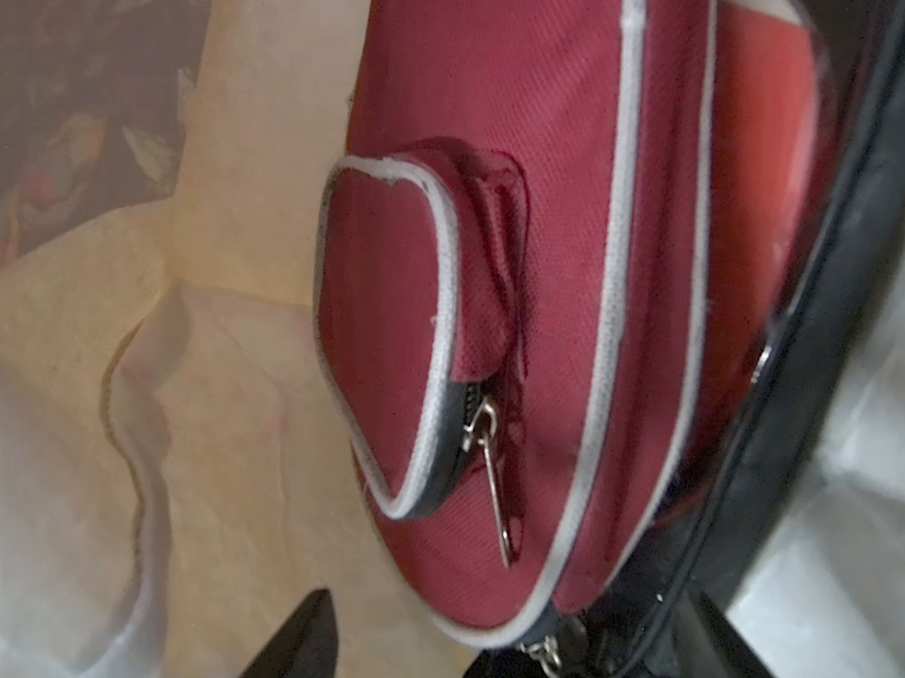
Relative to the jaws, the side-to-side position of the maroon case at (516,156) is 2 mm left.
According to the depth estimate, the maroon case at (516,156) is 113 mm from the camera.
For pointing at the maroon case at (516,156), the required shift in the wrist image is up.
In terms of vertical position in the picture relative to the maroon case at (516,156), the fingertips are further down.
